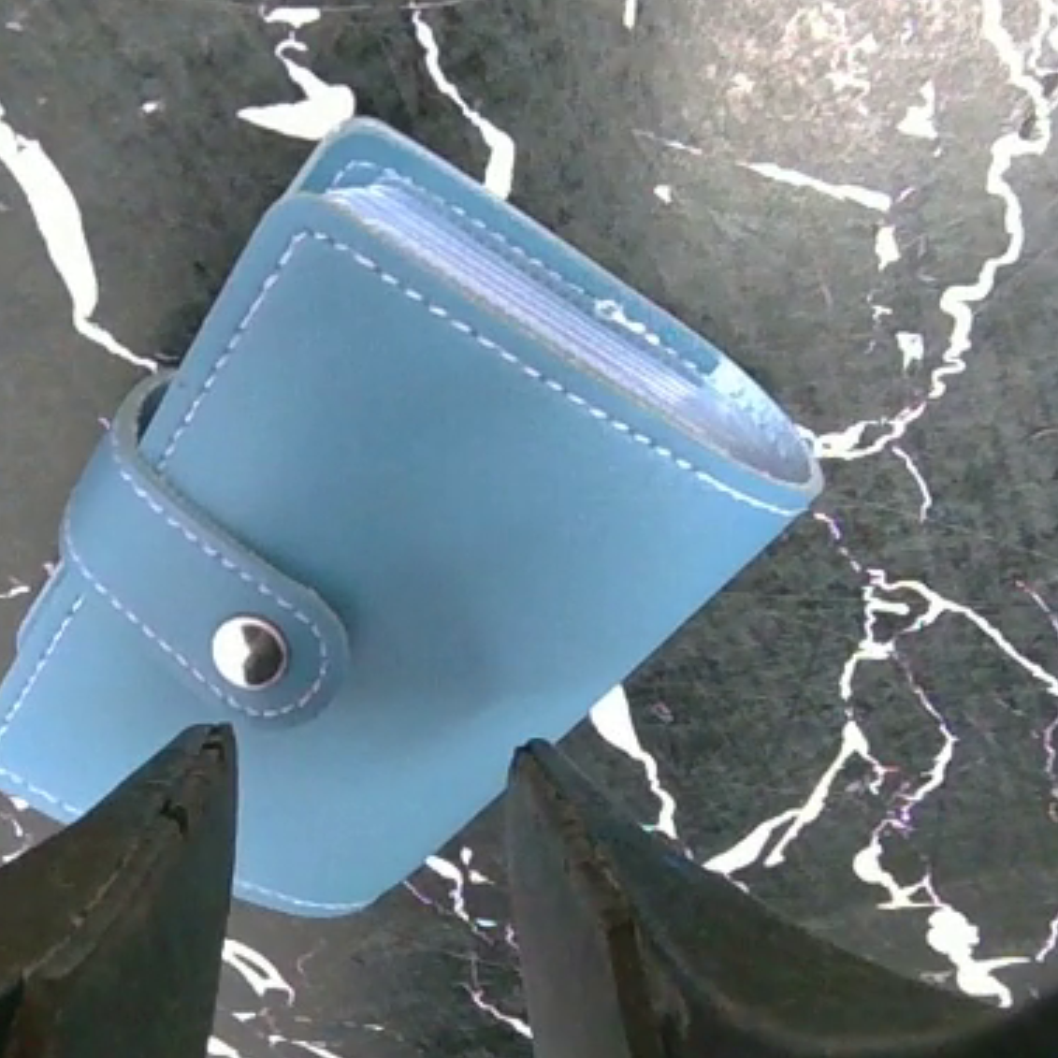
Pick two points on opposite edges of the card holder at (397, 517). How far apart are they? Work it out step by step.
Actual size ~ 7.2 cm
Edge pixels: (129, 396), (567, 730)
Size in the image = sqrt((567 - 129)**2 + (730 - 396)**2) = 551 px
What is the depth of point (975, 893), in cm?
21.9
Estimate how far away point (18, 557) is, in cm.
19.2
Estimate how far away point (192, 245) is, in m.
0.157
